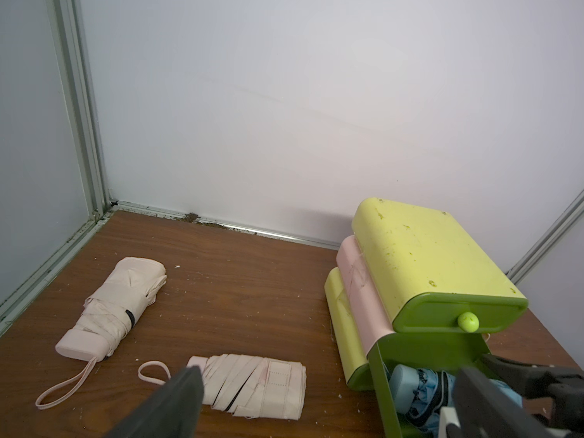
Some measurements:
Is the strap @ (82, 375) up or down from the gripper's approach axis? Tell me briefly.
Move the gripper down.
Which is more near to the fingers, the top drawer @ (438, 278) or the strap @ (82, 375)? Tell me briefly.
It's the top drawer.
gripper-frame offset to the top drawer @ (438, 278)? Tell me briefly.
You'd move 5.5 inches right, 4.1 inches down and 7.4 inches forward.
